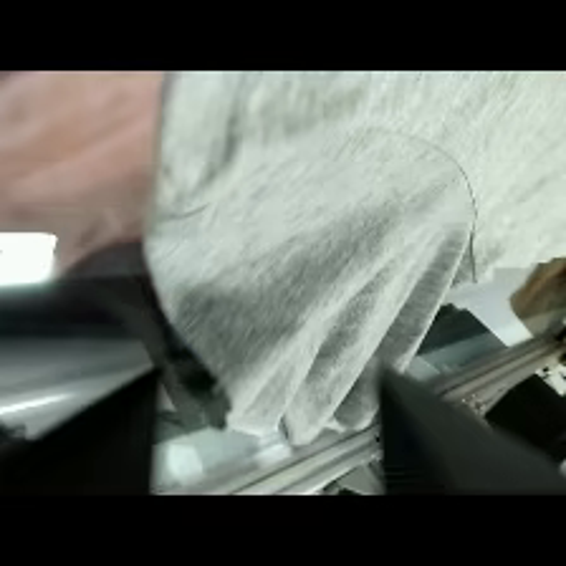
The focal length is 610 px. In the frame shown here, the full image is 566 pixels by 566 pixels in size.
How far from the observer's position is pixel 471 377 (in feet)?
2.004

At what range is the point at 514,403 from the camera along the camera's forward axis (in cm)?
68.7

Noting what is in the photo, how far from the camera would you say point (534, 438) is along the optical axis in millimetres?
669

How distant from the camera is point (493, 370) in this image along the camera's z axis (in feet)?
2.132

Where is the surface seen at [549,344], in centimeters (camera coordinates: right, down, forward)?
(38.2, 7.0, 81.0)

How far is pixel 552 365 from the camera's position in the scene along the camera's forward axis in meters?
0.834

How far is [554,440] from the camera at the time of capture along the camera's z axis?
2.165ft

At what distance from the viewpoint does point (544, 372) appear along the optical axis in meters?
0.759

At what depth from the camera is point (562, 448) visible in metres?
0.659

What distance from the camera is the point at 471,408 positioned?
611mm
